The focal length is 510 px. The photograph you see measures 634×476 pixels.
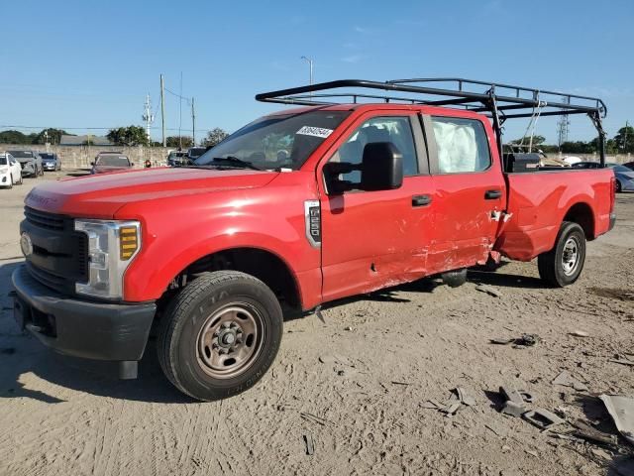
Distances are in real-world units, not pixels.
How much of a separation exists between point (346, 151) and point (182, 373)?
2025mm

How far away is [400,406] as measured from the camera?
327cm

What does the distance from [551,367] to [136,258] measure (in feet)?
10.1

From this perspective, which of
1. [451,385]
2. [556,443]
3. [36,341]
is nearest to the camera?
[556,443]

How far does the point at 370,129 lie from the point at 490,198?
1.55 meters

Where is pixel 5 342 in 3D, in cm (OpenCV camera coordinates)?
(-253, 85, 418)

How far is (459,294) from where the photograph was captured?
5820 mm

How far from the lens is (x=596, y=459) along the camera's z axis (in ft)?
8.86

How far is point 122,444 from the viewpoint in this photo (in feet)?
9.37

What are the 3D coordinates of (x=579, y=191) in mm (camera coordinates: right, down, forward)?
(3119, -548, 6121)

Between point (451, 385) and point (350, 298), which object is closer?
point (451, 385)

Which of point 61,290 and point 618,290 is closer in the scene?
point 61,290

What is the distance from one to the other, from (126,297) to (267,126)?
222cm

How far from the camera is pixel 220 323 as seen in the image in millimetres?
3299

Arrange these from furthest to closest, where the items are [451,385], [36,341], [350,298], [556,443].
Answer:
1. [350,298]
2. [36,341]
3. [451,385]
4. [556,443]

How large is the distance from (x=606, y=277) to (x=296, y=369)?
5.06 meters

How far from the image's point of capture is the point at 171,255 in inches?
119

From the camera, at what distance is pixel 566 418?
3117 mm

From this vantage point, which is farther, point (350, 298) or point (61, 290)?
point (350, 298)

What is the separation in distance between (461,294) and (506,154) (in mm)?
1697

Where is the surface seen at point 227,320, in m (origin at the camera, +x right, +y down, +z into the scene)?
(-0.58, 0.54, 3.33)

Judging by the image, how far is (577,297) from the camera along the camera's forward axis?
19.1 feet

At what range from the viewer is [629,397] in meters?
3.39
